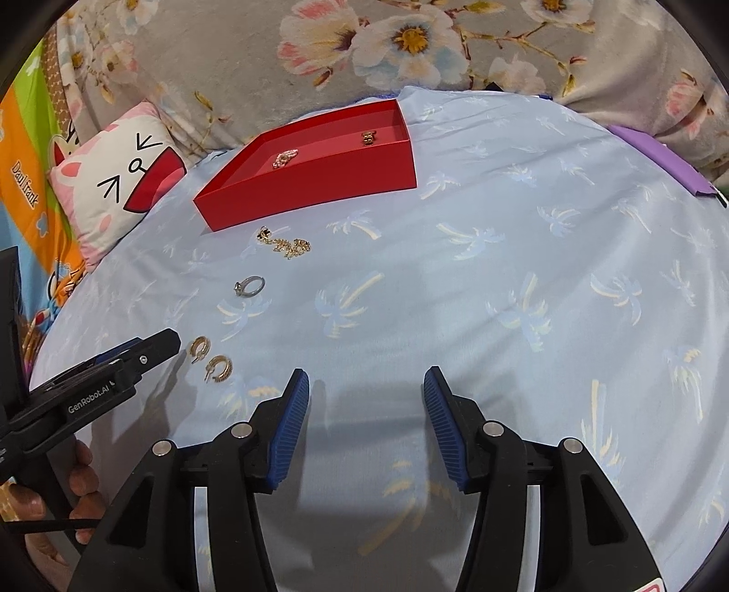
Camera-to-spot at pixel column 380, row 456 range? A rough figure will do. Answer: 0.11 m
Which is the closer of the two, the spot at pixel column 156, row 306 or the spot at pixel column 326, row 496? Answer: The spot at pixel column 326, row 496
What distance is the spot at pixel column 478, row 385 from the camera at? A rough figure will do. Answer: 0.12 m
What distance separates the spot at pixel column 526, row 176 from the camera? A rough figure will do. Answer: 0.23 m
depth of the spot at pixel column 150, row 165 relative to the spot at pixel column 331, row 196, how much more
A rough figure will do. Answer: 0.18 m
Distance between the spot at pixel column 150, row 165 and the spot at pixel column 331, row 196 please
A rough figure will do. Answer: 0.54 m
